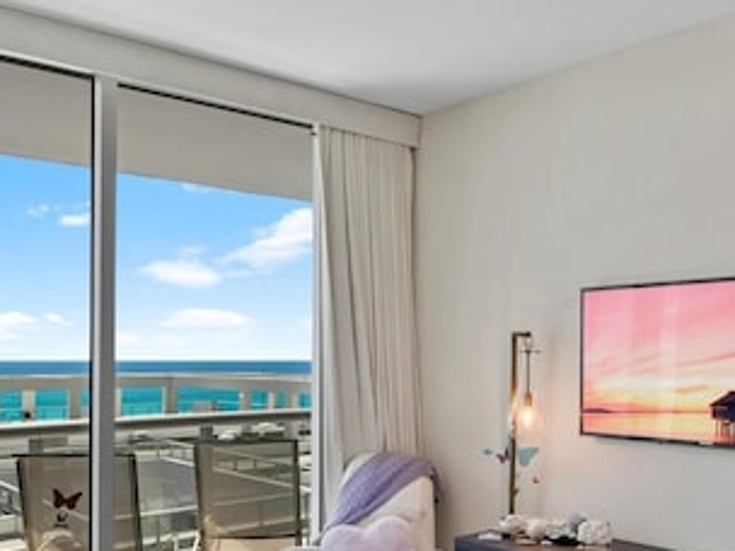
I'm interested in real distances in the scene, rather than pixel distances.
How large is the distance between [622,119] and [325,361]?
1683mm

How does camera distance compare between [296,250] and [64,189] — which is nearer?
[64,189]

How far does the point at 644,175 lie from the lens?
3.41 meters

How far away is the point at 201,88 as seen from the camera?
3.59 metres

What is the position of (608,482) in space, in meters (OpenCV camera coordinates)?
(0.98, 0.85, 3.39)

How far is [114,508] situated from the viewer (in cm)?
325

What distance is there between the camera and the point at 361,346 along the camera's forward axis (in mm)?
4053

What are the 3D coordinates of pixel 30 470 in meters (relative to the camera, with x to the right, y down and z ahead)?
(-1.33, 0.77, 3.21)

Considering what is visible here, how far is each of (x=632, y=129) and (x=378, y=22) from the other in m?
1.10

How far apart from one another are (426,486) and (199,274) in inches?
57.0

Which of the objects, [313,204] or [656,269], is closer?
[656,269]

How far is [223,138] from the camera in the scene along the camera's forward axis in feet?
13.2

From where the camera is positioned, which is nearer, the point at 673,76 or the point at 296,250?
the point at 673,76

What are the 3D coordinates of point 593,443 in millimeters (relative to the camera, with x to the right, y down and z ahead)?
(932, 702, 3464)

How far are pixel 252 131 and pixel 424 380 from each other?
4.91ft

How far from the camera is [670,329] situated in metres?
3.21

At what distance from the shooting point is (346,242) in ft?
13.4

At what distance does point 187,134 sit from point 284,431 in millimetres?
1488

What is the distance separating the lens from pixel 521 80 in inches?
154

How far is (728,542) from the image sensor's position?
9.84 feet

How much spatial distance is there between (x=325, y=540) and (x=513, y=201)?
5.69 feet
